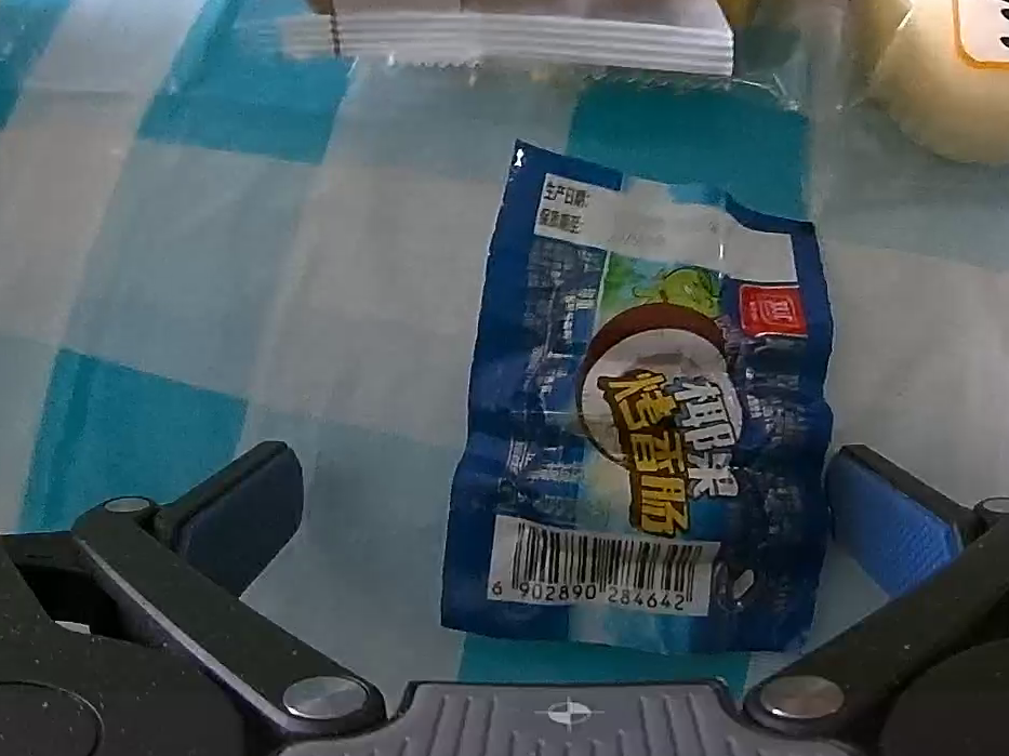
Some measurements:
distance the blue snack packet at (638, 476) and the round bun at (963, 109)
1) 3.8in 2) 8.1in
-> 1)
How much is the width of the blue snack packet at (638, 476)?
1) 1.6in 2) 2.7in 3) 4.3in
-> 2)
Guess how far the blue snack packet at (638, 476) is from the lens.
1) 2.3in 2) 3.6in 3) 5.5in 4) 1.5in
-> 3)
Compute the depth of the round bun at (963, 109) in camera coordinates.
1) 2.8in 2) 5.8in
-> 2)
